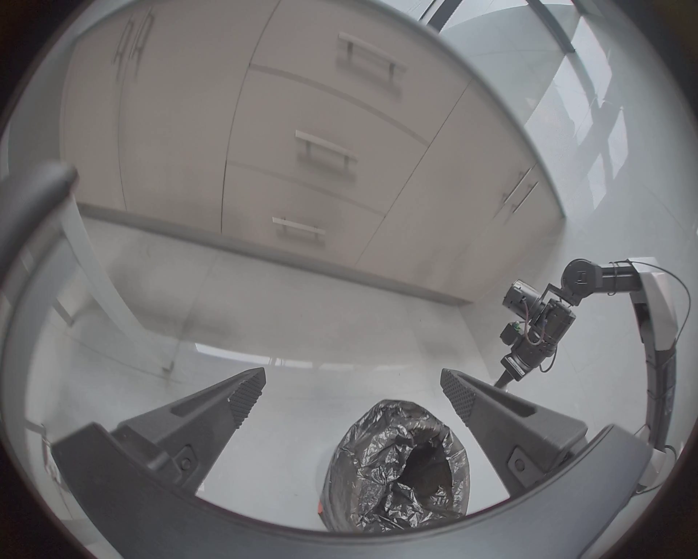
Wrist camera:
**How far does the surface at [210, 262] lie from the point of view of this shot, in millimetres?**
Depth: 548 mm.

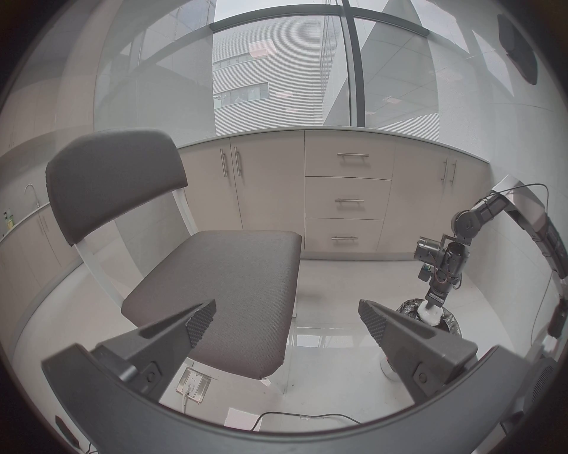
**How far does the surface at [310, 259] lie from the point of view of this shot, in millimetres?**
Depth: 1024 mm.

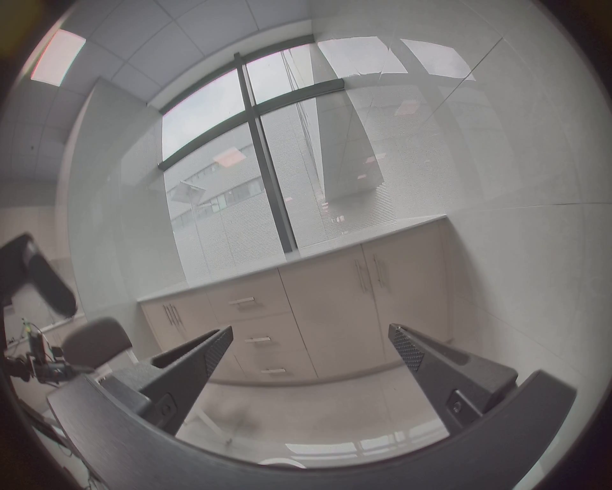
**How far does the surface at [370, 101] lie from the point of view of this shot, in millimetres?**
Depth: 813 mm.

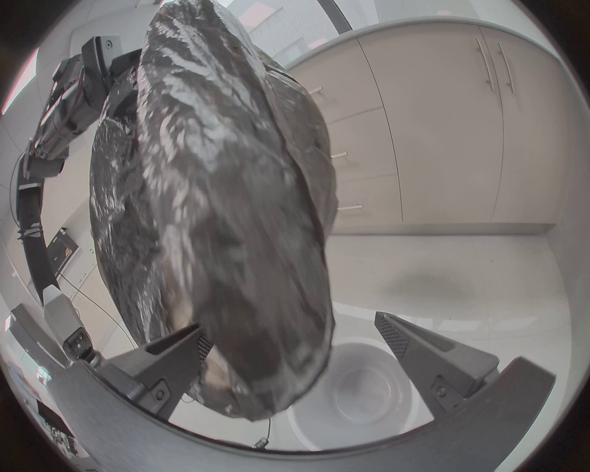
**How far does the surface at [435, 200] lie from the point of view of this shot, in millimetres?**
Depth: 449 mm.

